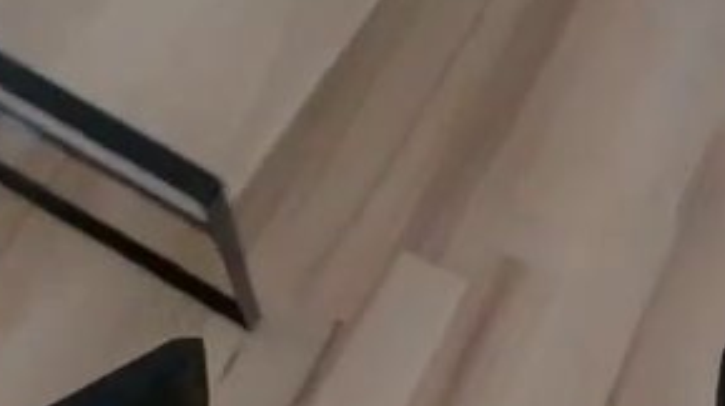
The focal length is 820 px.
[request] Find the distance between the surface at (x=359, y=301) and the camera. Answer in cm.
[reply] Around 43.3 centimetres
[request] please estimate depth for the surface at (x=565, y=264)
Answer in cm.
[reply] Around 44.6 centimetres
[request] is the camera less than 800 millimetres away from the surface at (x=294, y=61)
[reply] Yes
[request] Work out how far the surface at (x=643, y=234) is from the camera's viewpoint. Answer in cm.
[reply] Around 45.5 centimetres
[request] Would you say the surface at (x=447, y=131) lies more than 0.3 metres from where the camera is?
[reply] Yes
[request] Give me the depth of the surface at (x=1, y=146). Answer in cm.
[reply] Around 45.8 centimetres
